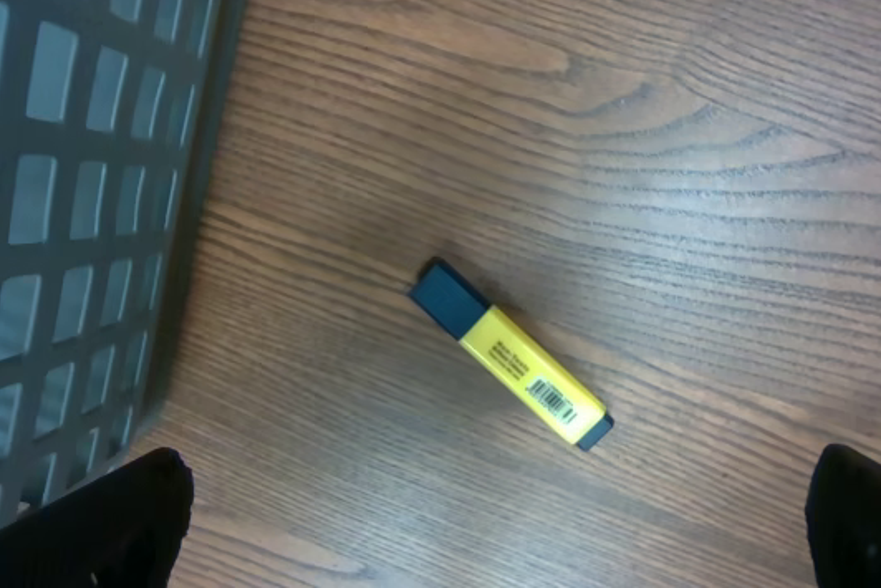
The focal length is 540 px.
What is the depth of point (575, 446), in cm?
27.2
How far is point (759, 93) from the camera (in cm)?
24.2
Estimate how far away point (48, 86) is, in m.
0.149
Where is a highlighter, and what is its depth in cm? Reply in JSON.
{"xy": [509, 353], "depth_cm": 25.2}
